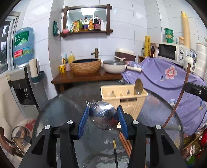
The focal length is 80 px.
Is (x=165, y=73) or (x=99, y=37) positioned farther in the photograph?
(x=99, y=37)

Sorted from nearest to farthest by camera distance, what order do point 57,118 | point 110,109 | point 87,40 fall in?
point 110,109, point 57,118, point 87,40

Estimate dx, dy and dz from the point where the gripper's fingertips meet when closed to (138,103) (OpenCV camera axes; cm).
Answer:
(11.1, 1.9, 9.9)

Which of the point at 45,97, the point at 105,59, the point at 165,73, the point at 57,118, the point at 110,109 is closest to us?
the point at 110,109

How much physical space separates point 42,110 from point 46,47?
26.25 inches

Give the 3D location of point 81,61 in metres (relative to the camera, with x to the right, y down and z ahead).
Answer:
(-0.299, -0.347, 1.035)

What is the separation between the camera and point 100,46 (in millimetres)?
1082

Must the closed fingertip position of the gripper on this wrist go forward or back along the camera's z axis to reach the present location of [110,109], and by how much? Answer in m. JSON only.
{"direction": "back", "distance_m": 0.021}

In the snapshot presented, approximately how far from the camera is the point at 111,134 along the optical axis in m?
0.26

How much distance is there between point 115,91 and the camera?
27.6 cm

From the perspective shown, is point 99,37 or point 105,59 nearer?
point 99,37

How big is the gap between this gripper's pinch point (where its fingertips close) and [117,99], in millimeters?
89

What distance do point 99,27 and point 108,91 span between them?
1.01m

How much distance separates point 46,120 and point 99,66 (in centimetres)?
74.6

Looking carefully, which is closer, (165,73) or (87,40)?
(165,73)

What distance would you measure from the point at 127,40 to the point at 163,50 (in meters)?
0.61

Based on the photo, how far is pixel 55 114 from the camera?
332 mm

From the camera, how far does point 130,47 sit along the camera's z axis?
1154 millimetres

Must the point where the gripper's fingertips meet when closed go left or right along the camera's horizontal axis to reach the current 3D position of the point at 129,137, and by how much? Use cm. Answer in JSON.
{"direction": "right", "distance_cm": 2.5}

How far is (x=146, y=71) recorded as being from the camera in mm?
815

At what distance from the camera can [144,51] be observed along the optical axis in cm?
107.4

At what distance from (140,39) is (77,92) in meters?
1.34

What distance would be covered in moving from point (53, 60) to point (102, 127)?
3.213 ft

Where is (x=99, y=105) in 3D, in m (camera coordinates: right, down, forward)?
(-0.006, 0.027, 0.114)

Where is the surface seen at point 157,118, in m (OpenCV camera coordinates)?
(0.268, 0.155, 0.304)

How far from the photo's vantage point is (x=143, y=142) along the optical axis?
0.154 feet

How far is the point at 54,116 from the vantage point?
0.32 m
